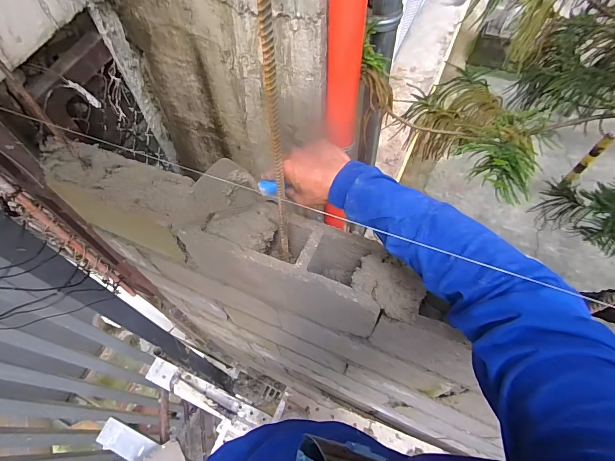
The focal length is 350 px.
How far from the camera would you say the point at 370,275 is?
577 mm

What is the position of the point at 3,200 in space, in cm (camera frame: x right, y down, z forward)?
(-82.5, -8.1, 86.7)

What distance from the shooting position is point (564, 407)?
259 millimetres

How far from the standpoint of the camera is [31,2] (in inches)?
24.02

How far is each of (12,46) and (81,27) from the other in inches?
9.00

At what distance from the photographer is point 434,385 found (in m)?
0.76

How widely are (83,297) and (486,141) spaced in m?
1.35

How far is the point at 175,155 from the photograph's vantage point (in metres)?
1.15

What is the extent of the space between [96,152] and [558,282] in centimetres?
83.2

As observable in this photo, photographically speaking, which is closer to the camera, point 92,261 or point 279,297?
point 279,297

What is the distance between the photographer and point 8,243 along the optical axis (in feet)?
2.88

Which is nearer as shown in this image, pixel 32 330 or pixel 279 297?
pixel 279 297

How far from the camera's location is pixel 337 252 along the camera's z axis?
2.144ft

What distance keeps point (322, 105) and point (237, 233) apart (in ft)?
1.14

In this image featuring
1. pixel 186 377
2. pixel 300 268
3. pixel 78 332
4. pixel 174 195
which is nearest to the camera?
pixel 300 268

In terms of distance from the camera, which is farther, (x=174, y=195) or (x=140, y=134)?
(x=140, y=134)

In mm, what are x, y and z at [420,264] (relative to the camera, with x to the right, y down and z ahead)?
(128, 41, 422)

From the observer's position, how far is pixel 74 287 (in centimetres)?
115.4

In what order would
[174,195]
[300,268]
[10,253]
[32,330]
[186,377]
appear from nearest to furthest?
1. [300,268]
2. [174,195]
3. [10,253]
4. [32,330]
5. [186,377]

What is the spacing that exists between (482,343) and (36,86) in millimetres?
907

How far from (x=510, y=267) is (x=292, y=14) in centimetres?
54.1

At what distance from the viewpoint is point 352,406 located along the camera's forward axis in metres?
1.56

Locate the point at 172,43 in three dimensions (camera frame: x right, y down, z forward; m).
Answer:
(-0.313, -0.424, 0.795)
